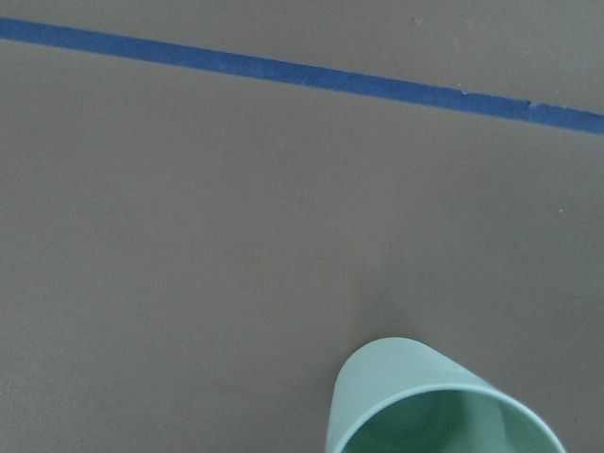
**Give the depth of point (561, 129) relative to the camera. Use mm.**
205

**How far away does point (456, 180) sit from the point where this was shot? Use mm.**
206

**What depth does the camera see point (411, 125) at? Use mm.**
205

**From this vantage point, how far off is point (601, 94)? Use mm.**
204

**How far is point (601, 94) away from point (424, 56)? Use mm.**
85

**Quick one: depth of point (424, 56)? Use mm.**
203

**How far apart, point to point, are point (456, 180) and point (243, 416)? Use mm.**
152

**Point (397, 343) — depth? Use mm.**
200

